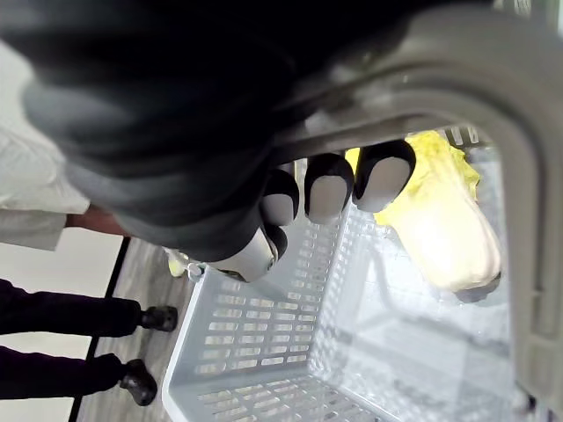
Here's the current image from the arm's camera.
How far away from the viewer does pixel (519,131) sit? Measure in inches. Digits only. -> 2.2
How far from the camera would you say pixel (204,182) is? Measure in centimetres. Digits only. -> 6.2
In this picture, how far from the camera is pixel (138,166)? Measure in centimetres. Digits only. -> 5.7
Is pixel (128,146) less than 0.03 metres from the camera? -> no
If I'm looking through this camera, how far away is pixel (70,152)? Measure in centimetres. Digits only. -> 5.5
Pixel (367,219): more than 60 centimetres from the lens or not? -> no
